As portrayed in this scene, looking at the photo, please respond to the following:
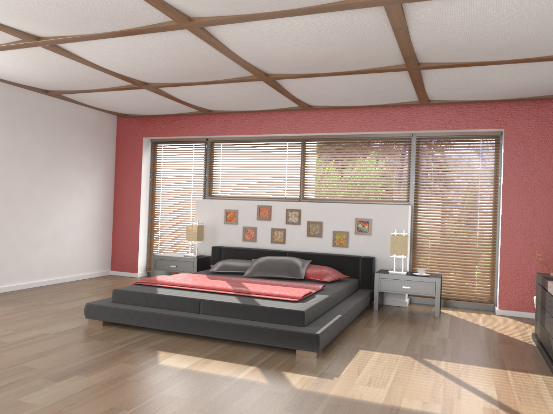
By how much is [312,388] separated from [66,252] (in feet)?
15.6

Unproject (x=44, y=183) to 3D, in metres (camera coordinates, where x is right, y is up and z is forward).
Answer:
(-2.97, 0.30, 6.12)

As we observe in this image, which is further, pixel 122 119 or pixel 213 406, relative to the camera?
pixel 122 119

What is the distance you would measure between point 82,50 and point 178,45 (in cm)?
90

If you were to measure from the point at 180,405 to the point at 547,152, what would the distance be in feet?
15.4

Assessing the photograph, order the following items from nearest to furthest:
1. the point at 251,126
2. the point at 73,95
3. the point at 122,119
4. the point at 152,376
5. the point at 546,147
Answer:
the point at 152,376, the point at 546,147, the point at 73,95, the point at 251,126, the point at 122,119

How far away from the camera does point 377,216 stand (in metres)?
5.80

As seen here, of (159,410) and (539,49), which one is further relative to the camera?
(539,49)

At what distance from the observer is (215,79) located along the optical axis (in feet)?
15.6

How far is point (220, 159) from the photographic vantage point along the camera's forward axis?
22.6 ft

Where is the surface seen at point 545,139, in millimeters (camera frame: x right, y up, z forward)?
(2952, 737, 5252)

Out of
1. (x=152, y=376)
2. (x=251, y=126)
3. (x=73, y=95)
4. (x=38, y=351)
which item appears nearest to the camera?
(x=152, y=376)

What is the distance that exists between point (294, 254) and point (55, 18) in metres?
3.73

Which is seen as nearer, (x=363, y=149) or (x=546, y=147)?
(x=546, y=147)

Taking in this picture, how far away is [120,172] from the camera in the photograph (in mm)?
7313

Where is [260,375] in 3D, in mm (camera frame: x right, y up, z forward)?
(-107, -1102, 3118)

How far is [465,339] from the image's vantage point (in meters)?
4.25

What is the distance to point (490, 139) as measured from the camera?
5.63 metres

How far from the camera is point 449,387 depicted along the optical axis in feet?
9.97

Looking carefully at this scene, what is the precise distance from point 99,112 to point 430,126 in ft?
15.2

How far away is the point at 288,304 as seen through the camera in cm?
394

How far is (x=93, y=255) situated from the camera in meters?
6.99

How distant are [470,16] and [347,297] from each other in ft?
10.0
